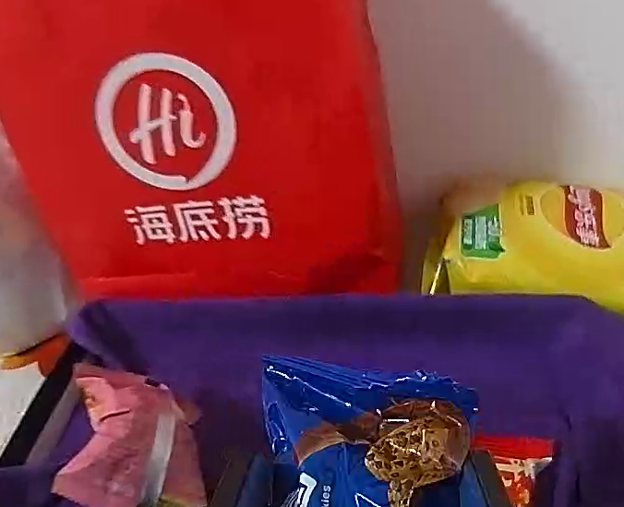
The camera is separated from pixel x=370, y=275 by 13 inches.
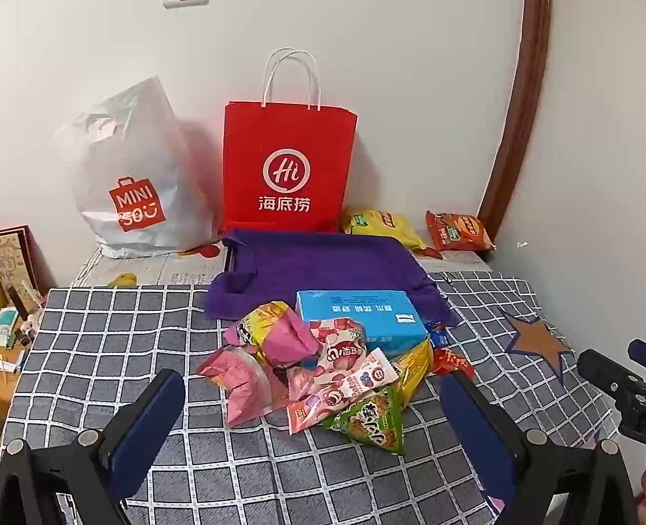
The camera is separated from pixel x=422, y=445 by 11 inches.
